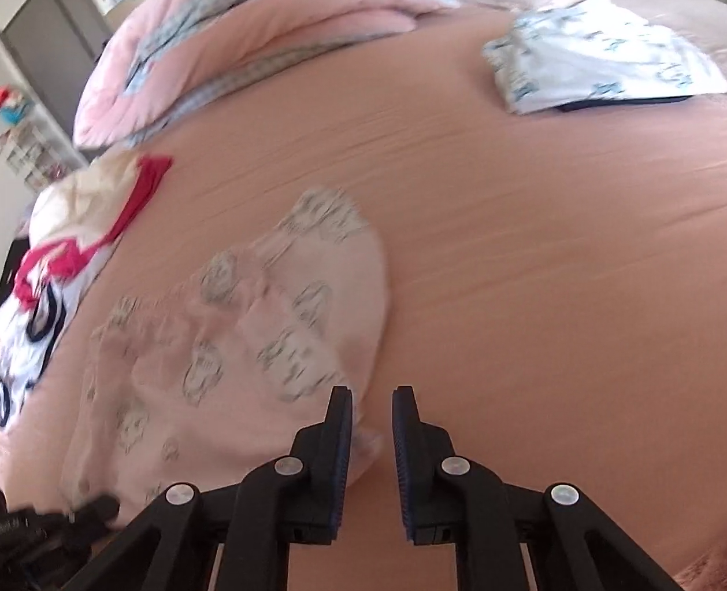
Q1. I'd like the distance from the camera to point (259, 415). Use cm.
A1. Close to 17.2 cm.

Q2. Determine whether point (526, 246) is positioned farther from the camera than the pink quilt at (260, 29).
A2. no

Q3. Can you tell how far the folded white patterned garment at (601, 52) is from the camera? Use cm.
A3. Estimated at 22.4 cm.

